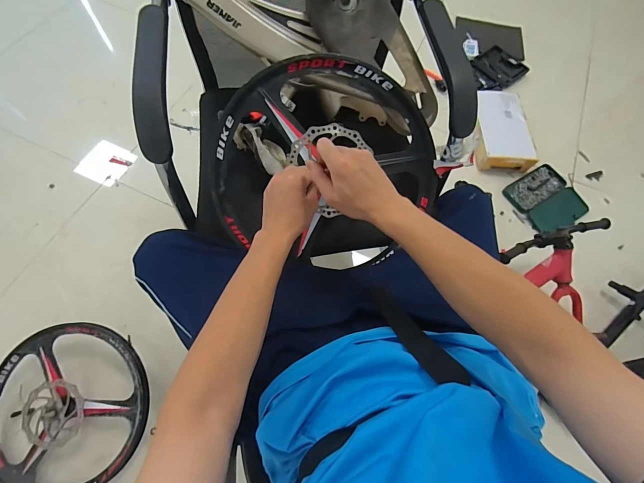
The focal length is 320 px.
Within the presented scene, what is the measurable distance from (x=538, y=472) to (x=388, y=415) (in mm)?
126

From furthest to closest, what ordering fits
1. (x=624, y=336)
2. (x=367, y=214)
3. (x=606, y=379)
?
(x=624, y=336), (x=367, y=214), (x=606, y=379)

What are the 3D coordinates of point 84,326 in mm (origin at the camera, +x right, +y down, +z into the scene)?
(-636, 228, 848)

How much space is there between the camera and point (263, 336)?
0.37m

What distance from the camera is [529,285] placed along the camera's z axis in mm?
294

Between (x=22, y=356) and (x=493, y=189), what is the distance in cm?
159.0

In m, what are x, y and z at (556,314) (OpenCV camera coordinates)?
(0.205, 0.064, 0.277)

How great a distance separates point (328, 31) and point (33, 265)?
4.021ft

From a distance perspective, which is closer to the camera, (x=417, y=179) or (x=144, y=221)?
(x=417, y=179)

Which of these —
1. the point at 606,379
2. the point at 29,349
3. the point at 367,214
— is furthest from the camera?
the point at 29,349

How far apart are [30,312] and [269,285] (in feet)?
3.90

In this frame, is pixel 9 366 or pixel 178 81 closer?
pixel 9 366

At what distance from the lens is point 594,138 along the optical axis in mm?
1341

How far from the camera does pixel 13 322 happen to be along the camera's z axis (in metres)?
1.04

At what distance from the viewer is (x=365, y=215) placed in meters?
0.40

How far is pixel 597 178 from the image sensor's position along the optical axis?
50.66 inches

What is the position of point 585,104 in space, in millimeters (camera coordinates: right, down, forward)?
(1192, -619, 1434)

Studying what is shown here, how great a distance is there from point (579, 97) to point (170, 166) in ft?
5.86

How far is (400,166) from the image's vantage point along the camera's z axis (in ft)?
2.02

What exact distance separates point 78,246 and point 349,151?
1021 millimetres

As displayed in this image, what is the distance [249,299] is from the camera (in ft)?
1.19

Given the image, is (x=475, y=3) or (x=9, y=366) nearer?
(x=9, y=366)

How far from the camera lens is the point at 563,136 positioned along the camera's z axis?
1.40 metres
